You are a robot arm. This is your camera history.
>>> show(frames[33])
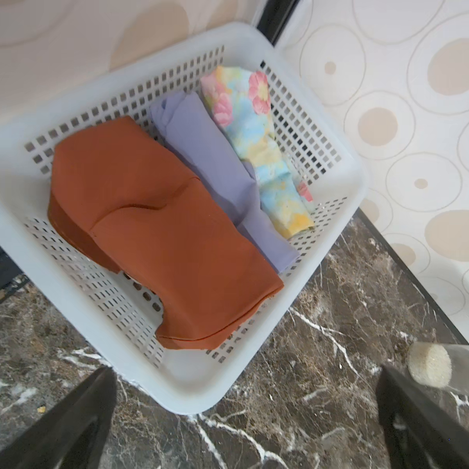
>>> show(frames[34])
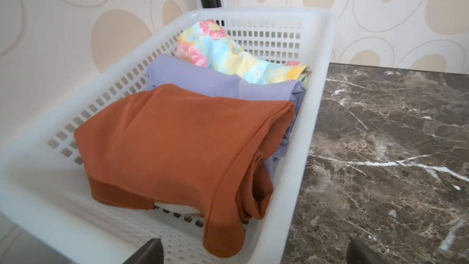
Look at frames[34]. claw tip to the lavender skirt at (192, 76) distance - 22 cm
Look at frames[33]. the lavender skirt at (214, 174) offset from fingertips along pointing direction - 23 cm
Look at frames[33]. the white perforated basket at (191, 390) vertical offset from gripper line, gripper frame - 11 cm down
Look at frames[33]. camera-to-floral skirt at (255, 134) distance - 33 cm
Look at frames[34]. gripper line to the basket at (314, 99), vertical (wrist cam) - 5 cm up
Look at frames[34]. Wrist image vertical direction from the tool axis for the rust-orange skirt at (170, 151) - up
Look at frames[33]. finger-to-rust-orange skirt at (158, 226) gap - 17 cm
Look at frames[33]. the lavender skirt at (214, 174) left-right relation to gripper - left
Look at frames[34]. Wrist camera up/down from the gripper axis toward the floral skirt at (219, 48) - up
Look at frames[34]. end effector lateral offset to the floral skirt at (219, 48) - 5 cm left
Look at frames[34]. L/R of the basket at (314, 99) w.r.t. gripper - right
